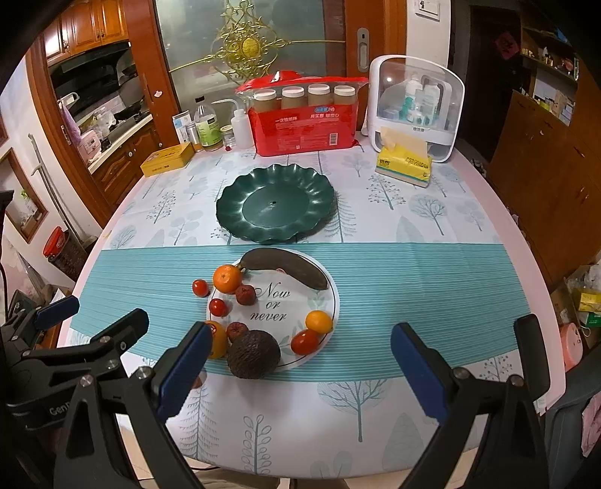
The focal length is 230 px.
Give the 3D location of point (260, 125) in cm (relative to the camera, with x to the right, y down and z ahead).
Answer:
(-10.6, -34.0, 50.7)

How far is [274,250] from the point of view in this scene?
0.357 metres

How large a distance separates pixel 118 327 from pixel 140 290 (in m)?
0.332

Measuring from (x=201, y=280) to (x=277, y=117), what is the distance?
0.425 metres

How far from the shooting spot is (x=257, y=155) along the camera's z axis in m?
0.614

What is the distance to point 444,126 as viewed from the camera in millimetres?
456

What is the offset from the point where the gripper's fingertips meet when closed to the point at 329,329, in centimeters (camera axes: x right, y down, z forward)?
(3.6, 5.7, 16.2)

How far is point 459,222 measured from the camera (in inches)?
16.16

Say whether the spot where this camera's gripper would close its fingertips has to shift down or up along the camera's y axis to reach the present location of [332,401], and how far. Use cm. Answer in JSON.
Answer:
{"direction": "down", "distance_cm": 14.3}

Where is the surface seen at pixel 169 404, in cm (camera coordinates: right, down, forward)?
(-5.0, 5.5, 6.3)

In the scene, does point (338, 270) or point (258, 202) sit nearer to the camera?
point (338, 270)

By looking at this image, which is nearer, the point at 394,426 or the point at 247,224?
the point at 394,426

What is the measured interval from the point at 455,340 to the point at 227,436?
348 mm

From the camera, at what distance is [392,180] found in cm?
50.3

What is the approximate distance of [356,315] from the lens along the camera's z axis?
0.317 metres

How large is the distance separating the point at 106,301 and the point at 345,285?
1.597ft

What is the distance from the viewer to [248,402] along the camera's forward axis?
0.827 ft

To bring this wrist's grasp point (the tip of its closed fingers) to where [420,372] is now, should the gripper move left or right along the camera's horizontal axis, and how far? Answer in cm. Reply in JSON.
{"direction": "right", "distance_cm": 5.0}

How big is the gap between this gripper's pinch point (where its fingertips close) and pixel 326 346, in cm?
18.7

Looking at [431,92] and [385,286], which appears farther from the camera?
[431,92]

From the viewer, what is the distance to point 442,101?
1.356 feet

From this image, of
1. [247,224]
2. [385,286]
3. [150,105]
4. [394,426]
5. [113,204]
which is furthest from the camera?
[113,204]

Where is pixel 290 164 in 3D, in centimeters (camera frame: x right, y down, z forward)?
(-2.6, -22.5, 51.6)

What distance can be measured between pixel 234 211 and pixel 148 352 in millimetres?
318

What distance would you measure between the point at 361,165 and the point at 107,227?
749 mm

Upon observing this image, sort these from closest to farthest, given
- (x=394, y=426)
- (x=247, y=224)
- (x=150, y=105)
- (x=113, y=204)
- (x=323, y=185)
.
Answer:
(x=394, y=426), (x=247, y=224), (x=323, y=185), (x=150, y=105), (x=113, y=204)

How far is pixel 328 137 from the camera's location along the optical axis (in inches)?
22.21
